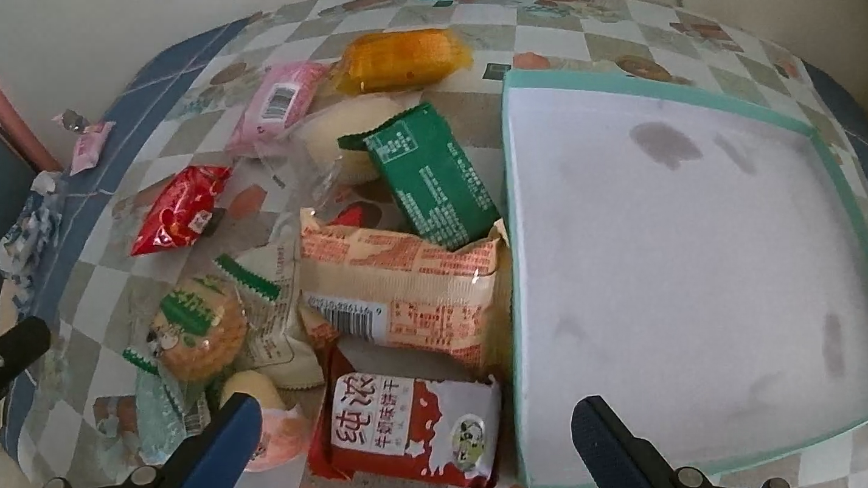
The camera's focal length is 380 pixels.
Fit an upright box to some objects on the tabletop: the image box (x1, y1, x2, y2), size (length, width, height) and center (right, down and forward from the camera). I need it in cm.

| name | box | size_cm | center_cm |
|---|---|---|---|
| beige snack package | [300, 209, 511, 374] | [9.2, 4.9, 4.4] | [-1.4, 2.2, 15.6] |

